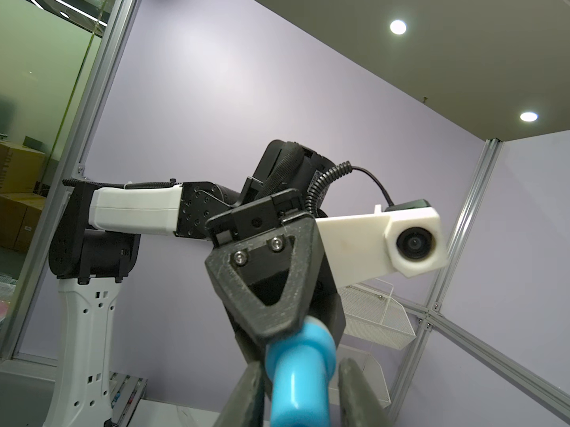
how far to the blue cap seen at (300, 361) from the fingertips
0.014 m away.
